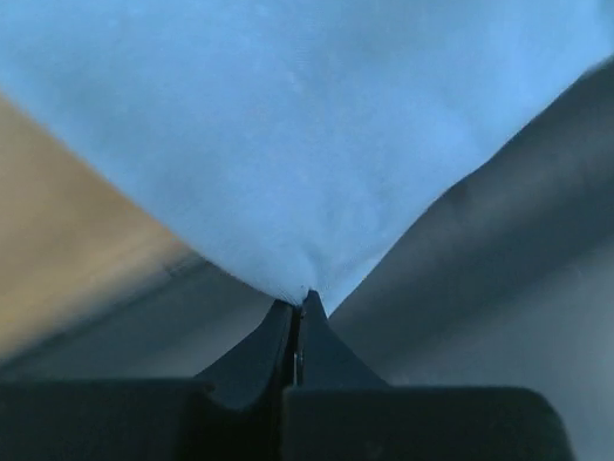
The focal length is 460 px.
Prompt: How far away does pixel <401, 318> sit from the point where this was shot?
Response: 24.1 cm

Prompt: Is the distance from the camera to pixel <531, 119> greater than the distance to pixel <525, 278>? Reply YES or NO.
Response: NO

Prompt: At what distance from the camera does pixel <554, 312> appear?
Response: 27.1 cm

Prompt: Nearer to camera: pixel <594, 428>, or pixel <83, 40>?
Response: Pixel <83, 40>

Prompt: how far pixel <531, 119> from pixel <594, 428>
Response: 28.6 cm

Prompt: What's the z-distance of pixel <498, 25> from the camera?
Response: 15.9 cm

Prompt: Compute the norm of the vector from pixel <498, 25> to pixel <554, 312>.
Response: 18.5 cm

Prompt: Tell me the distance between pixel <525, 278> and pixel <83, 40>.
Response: 23.2 cm

